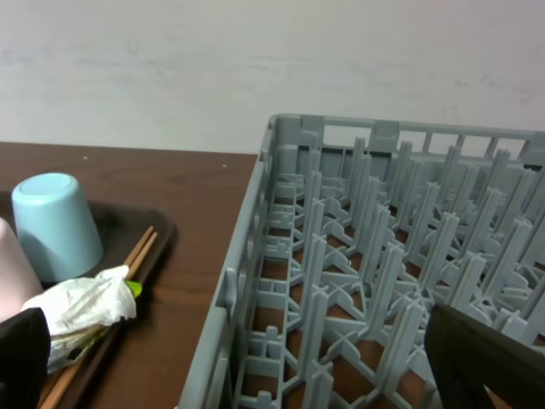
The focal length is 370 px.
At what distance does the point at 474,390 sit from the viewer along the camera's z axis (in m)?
0.085

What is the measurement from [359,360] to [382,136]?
10.77 inches

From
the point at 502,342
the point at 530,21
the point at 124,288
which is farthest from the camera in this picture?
the point at 530,21

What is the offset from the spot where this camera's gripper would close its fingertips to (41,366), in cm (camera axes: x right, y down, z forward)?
(-4.8, 0.5, -1.0)

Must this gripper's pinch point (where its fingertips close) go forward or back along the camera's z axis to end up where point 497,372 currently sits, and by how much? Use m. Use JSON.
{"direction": "back", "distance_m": 0.021}

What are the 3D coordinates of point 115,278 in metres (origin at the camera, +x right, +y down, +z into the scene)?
(-0.128, 0.061, 0.290)

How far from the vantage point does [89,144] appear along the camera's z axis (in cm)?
61.1

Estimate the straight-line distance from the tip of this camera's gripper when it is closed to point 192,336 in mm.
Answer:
218

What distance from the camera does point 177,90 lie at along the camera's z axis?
56.4 cm

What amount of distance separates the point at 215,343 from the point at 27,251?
0.238m

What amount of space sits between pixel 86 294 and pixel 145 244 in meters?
0.105

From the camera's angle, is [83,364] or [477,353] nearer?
[477,353]

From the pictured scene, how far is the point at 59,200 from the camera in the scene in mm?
299

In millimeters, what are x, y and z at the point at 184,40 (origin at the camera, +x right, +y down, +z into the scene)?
(-130, -241, 530)

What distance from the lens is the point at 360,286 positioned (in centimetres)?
33.6

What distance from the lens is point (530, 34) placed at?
0.523 m

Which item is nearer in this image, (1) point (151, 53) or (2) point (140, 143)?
(1) point (151, 53)

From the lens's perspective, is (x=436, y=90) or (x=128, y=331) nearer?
(x=128, y=331)

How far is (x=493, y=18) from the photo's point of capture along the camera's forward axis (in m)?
0.513

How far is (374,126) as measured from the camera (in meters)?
0.458

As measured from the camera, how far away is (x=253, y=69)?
0.547 metres

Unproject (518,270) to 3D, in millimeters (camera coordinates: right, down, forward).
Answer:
(239, 65, 382)

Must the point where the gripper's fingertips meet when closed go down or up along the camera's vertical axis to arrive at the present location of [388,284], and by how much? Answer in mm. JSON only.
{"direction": "down", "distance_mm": 23}

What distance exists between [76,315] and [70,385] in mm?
47

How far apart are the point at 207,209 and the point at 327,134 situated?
18.9 centimetres

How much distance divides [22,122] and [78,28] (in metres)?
0.199

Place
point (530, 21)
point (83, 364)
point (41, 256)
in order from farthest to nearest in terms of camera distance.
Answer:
point (530, 21) → point (41, 256) → point (83, 364)
